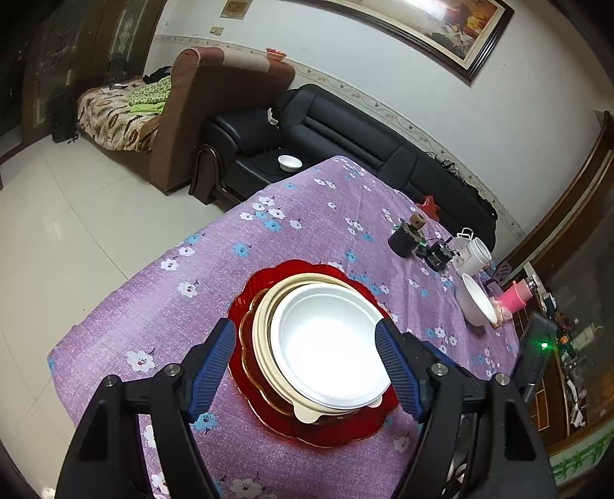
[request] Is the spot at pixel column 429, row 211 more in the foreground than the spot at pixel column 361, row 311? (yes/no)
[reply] No.
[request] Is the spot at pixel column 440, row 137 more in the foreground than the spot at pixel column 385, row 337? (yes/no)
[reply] No.
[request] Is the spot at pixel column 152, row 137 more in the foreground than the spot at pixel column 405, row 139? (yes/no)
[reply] Yes.
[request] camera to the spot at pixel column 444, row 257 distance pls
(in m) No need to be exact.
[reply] I'd say 0.50 metres.
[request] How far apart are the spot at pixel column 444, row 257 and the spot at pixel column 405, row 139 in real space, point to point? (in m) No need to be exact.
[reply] Straight line: 1.28 metres.
